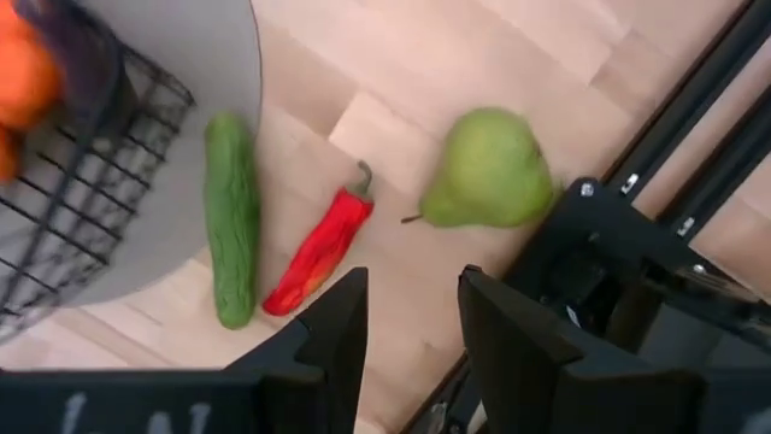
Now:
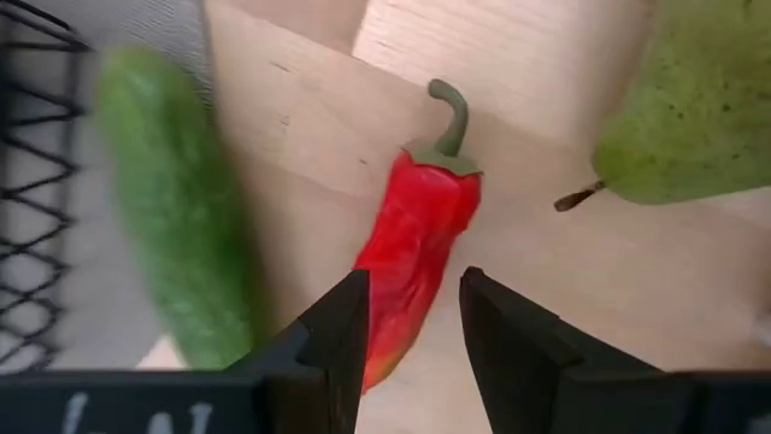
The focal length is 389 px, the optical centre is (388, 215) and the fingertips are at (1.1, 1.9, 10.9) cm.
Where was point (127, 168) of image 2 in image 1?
[217, 169]
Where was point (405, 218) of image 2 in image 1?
[339, 217]
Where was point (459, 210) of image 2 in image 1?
[361, 217]
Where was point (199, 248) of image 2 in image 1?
[241, 212]
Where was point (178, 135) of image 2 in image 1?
[244, 159]
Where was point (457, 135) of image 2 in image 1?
[366, 184]
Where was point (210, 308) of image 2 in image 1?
[237, 241]
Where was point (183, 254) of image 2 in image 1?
[232, 213]
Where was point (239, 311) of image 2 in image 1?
[249, 246]
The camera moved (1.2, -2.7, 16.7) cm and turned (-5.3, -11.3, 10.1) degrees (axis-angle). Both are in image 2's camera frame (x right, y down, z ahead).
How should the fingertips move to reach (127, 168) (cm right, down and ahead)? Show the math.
In image 1: (217, 169)
Lens distortion: small
Without the rotation = (217, 169) rotated by (5.3, 11.3, -10.1) degrees = (293, 159)
Shift in x = 293 − 127 = 166 px
Pixels from centre = 293 − 388 = -95 px
Depth = (focal length × move right − pixels from centre × move ahead) / shift = (389 × 1.2 − (-95) × 16.7) / 166 = (466.8 − (-1586.5)) / 166 = 2053.3 / 166 = 12.4 cm
Right of the camera = (x − centre x) × depth / focal length = (127 − 388) × 12.4 / 389 = -8.3 cm
Down from the camera = (y − centre y) × depth / focal length = (168 − 215) × 12.4 / 389 = -1.5 cm
Offset = (right, down, depth) − fingertips = (-8.3, -1.5, 12.4) − (1.1, 1.9, 10.9) = (-9.4, -3.4, 1.5) cm
If I closed now, would that point be between the fingertips? no
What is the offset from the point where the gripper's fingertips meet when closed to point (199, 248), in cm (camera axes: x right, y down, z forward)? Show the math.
In image 1: (241, 212)
Lens distortion: small
Without the rotation = (241, 212) rotated by (5.3, 11.3, -10.1) degrees = (322, 195)
Shift in x = 322 − 199 = 123 px
Pixels from centre = 322 − 388 = -66 px
Depth = (focal length × move right − pixels from centre × move ahead) / shift = (389 × 1.2 − (-66) × 16.7) / 123 = (466.8 − (-1102.2)) / 123 = 1569 / 123 = 12.8 cm
Right of the camera = (x − centre x) × depth / focal length = (199 − 388) × 12.8 / 389 = -6.2 cm
Down from the camera = (y − centre y) × depth / focal length = (248 − 215) × 12.8 / 389 = 1.1 cm
Offset = (right, down, depth) − fingertips = (-6.2, 1.1, 12.8) − (1.1, 1.9, 10.9) = (-7.3, -0.8, 1.9) cm
If I closed now, would that point be between the fingertips? no
